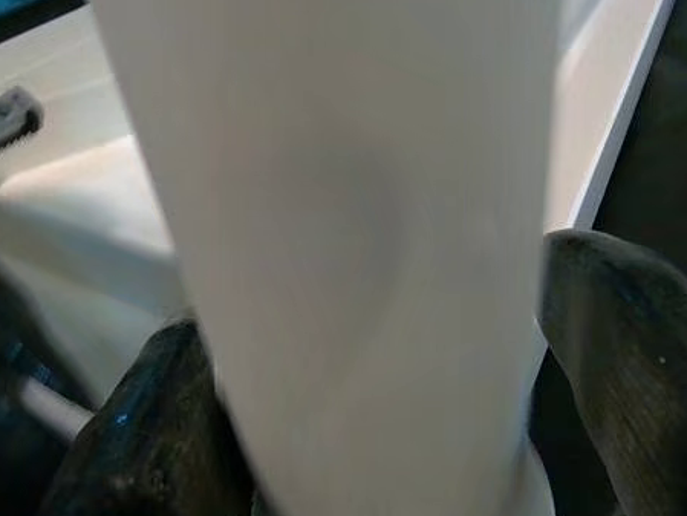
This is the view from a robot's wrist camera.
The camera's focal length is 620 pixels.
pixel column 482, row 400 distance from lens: 70 mm
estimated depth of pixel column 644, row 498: 68 mm
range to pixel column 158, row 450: 62 mm
